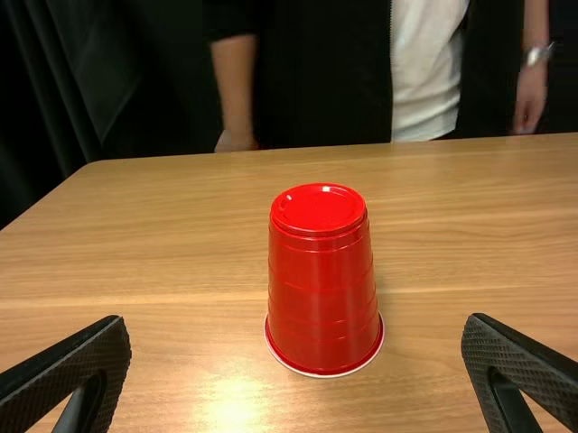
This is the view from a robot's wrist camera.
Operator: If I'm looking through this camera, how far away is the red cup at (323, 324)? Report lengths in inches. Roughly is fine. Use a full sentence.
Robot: The camera sees the red cup at (323, 324) at a depth of 9 in.
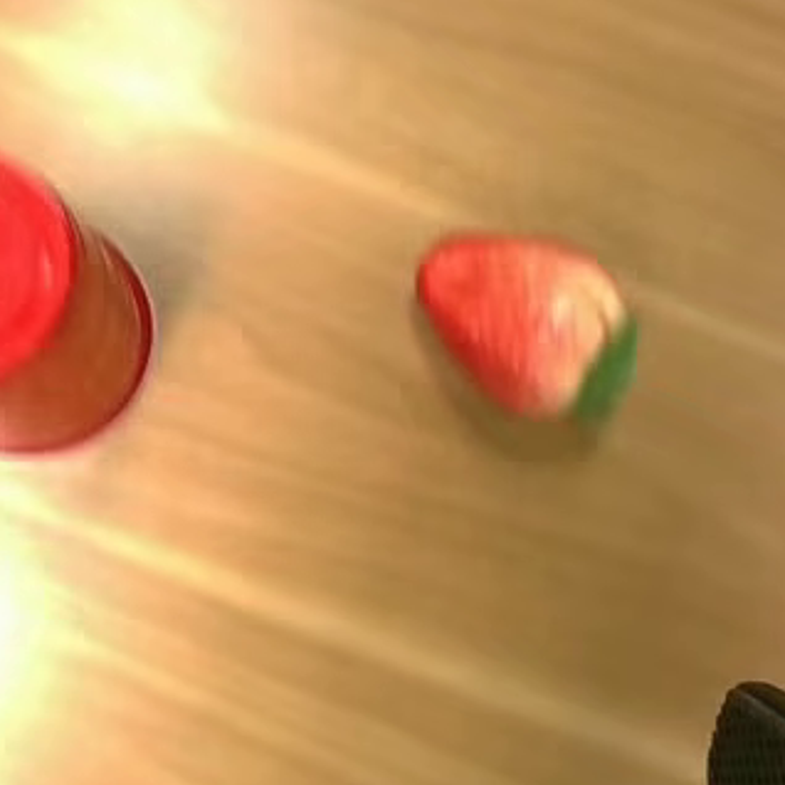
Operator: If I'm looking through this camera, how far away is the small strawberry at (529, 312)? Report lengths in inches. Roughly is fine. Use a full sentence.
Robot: The camera sees the small strawberry at (529, 312) at a depth of 13 in.
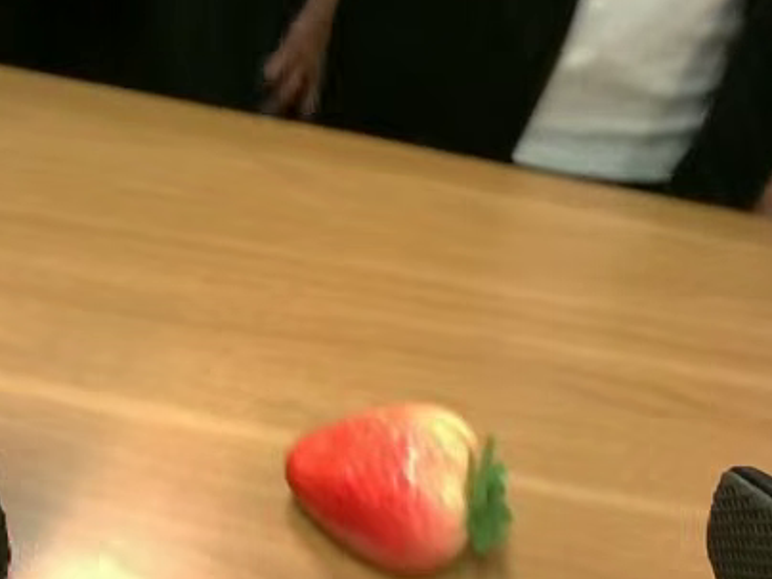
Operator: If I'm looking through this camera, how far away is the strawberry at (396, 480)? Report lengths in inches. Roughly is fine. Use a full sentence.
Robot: The camera sees the strawberry at (396, 480) at a depth of 10 in.
